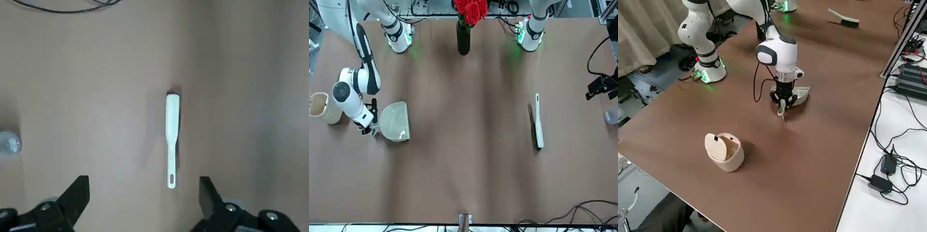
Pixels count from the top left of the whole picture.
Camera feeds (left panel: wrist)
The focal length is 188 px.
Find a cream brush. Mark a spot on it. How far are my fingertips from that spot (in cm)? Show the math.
Where the fingertips would meet: pixel (145, 179), depth ≈ 15.6 cm
Cream brush: pixel (172, 125), depth ≈ 55.1 cm
Ahead = object depth − fingertip depth = 55.1 − 15.6 = 39.5 cm
Right of the fingertips ≈ 5.9 cm
Down from the fingertips ≈ -2.9 cm
Total distance = √(ahead² + right² + down²) = √(39.5² + 5.9² + (-2.9)²) = 40.0 cm
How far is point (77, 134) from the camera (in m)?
0.614
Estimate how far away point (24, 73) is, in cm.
58.9
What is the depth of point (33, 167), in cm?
62.9
